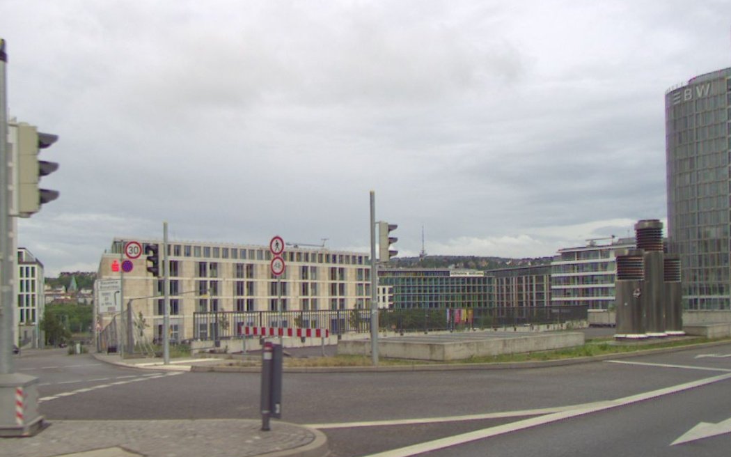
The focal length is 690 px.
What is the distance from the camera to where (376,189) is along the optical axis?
54.8 feet

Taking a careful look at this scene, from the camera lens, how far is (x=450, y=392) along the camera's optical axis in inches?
456

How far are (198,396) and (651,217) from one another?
20439 millimetres

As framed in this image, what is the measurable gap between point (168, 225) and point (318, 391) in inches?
359

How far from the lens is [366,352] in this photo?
18152 mm

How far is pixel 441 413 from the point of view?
366 inches

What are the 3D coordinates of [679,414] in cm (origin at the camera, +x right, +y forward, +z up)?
(415, 1002, -243)

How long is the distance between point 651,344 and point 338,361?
11344 millimetres

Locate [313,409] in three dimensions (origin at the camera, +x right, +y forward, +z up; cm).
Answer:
(-71, 934, -239)

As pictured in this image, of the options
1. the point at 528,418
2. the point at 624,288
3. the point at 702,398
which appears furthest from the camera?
the point at 624,288

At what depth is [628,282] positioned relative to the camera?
25030mm

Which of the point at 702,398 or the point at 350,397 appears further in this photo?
the point at 702,398

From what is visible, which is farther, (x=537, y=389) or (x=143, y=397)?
(x=537, y=389)

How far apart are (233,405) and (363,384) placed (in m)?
3.32

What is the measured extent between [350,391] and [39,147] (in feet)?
21.6

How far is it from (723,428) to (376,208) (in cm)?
912

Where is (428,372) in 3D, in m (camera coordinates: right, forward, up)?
(1.28, 14.90, -2.94)

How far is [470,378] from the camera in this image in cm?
1359

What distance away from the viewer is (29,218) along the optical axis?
688 centimetres

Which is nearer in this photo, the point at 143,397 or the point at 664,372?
the point at 143,397

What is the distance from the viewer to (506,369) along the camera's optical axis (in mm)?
15641

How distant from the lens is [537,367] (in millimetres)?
16356

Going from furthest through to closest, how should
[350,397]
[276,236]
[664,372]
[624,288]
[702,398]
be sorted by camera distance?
[624,288] → [276,236] → [664,372] → [702,398] → [350,397]
